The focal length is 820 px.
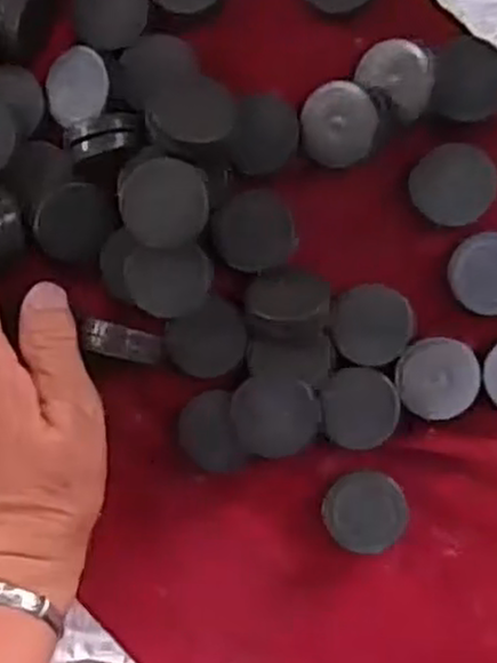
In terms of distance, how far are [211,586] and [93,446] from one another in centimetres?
8.6

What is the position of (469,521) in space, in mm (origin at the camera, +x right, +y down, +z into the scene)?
(90, 79, 344)

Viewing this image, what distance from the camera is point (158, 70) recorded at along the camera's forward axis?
331mm

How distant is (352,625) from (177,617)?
0.074 m

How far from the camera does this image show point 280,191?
334 mm

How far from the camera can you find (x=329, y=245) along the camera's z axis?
0.335 meters

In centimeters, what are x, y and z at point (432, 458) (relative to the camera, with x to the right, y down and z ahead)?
(7.5, 5.2, 34.1)

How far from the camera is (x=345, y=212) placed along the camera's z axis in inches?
13.14

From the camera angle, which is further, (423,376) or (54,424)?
(423,376)

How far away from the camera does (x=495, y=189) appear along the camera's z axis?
1.077 ft

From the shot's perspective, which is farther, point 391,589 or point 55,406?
point 391,589

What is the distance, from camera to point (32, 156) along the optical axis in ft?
1.083

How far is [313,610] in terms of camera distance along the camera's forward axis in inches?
13.63

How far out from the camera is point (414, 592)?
345 millimetres

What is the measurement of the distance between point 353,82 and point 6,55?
0.455ft

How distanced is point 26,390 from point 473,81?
0.208 meters

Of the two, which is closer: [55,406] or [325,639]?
[55,406]

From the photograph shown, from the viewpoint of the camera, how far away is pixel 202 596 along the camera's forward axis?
35.0 centimetres

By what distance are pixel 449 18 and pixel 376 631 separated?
25.1cm

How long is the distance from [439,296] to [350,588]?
0.414 ft

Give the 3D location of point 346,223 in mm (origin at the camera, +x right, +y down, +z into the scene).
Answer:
(39, -43, 334)
